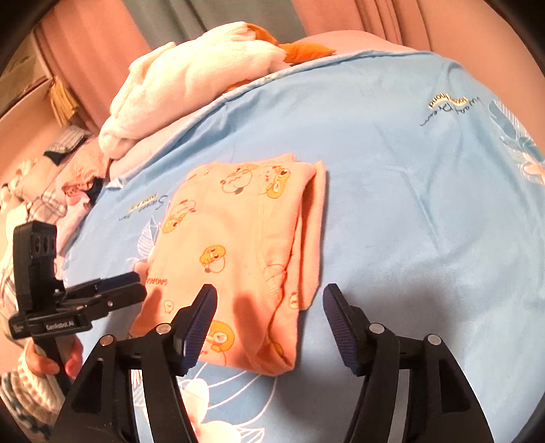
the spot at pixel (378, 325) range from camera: 7.5 centimetres
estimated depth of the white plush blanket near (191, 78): 33.6 centimetres
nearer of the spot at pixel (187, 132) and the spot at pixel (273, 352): the spot at pixel (273, 352)
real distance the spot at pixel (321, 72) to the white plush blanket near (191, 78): 27.0 centimetres
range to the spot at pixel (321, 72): 28.4 centimetres
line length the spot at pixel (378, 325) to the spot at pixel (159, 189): 42.2 centimetres
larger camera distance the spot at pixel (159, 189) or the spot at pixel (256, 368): the spot at pixel (159, 189)
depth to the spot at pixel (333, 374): 11.2 centimetres
